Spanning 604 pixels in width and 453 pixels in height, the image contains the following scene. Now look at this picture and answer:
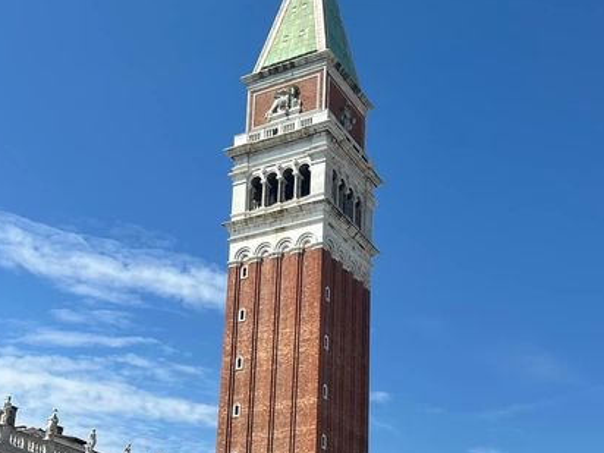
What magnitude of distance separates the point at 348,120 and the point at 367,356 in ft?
54.3

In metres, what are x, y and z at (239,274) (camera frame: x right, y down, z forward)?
(-4.08, 3.17, 72.78)

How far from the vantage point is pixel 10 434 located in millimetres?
39808

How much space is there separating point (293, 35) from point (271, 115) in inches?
257

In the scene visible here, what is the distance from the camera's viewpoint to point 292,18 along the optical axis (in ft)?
263

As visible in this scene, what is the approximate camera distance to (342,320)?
2826 inches

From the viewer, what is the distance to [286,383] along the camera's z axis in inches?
2662

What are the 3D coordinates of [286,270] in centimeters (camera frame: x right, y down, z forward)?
(-98, 280, 7057)

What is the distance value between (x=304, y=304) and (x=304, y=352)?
3138 mm

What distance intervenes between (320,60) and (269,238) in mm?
12633

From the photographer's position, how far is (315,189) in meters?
71.0

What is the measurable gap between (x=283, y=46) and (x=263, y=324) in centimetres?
2064

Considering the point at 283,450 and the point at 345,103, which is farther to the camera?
the point at 345,103

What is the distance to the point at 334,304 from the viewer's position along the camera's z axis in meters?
70.8

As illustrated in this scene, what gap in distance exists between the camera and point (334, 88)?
249ft

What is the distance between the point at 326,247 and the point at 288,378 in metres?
8.70

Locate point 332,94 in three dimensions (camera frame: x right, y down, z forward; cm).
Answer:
(204, -892, 7518)

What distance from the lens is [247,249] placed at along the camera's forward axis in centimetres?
7292

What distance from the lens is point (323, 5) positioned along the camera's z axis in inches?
3109
